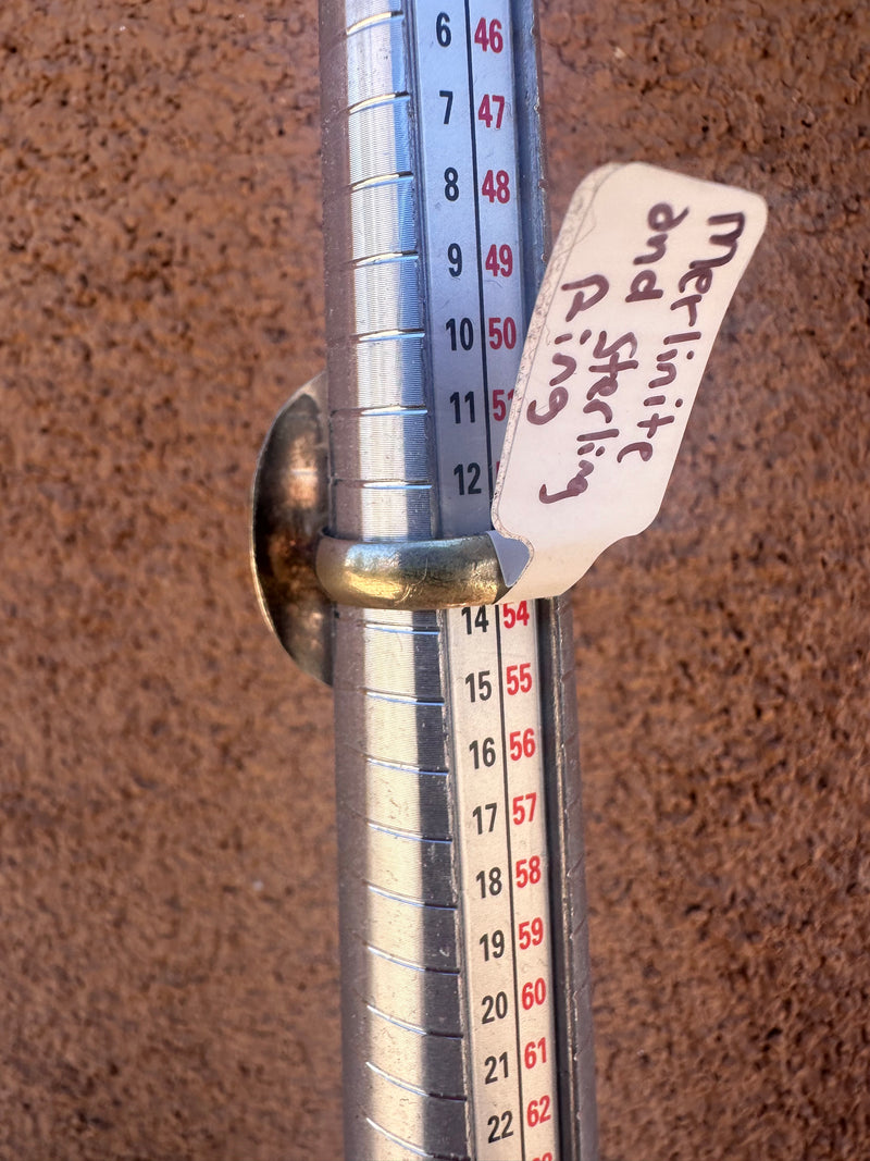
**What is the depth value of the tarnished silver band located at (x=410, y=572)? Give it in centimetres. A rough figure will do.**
12 centimetres.

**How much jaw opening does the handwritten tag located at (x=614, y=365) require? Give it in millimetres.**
13 millimetres.

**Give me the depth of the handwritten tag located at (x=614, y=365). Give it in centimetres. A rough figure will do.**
12 centimetres.

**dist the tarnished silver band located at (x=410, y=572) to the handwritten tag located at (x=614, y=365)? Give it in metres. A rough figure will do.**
0.02 metres.

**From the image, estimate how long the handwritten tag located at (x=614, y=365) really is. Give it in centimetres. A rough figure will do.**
3 centimetres.

